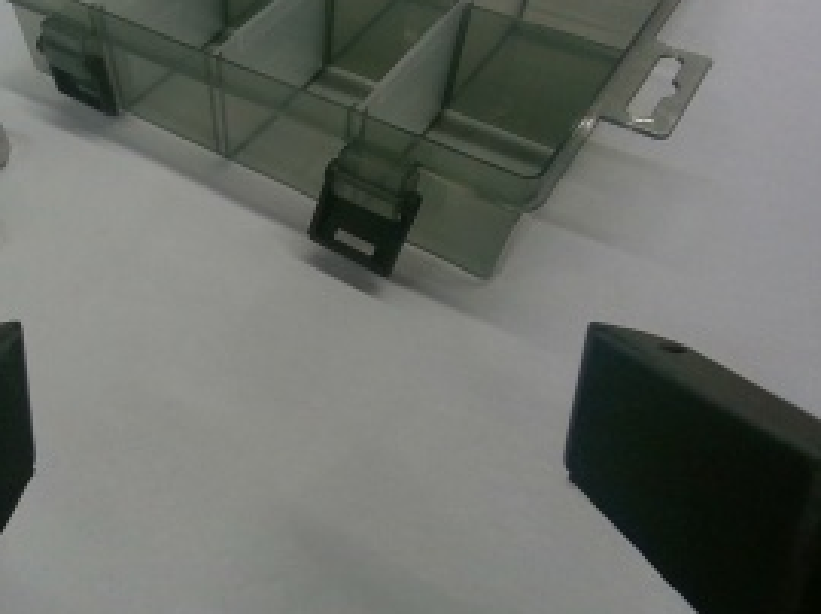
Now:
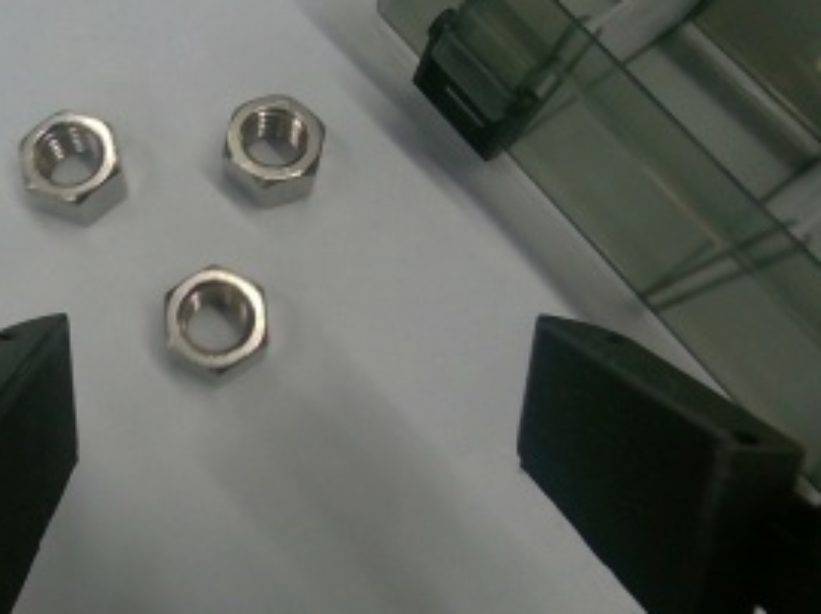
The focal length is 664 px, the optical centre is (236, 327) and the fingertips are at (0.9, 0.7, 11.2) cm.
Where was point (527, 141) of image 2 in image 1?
[140, 102]
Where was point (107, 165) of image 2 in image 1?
out of view
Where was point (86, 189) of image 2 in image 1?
out of view
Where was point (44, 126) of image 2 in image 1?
out of view
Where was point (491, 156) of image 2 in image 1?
[116, 114]
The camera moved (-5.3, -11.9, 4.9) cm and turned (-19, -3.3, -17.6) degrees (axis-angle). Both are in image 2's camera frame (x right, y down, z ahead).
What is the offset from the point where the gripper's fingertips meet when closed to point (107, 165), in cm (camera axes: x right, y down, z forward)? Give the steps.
Match in image 1: out of view, so can't triangulate
Depth by eye ≈ 14.1 cm
Right of the camera = (x - centre x) × depth / focal length = (107 - 236) × 14.1 / 664 = -2.7 cm
Down from the camera = (y - centre y) × depth / focal length = (165 - 327) × 14.1 / 664 = -3.4 cm
Offset = (right, down, depth) - fingertips = (-2.7, -3.4, 14.1) - (0.9, 0.7, 11.2) = (-3.6, -4.1, 2.9) cm
Would the fingertips close on that exact spot? no
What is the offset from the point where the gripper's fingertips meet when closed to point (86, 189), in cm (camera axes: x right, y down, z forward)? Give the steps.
Match in image 1: out of view, so can't triangulate
Depth by eye ≈ 14.0 cm
Right of the camera = (x - centre x) × depth / focal length = (86 - 236) × 14.0 / 664 = -3.2 cm
Down from the camera = (y - centre y) × depth / focal length = (189 - 327) × 14.0 / 664 = -2.9 cm
Offset = (right, down, depth) - fingertips = (-3.2, -2.9, 14.0) - (0.9, 0.7, 11.2) = (-4.1, -3.6, 2.8) cm
Would the fingertips close on that exact spot? no
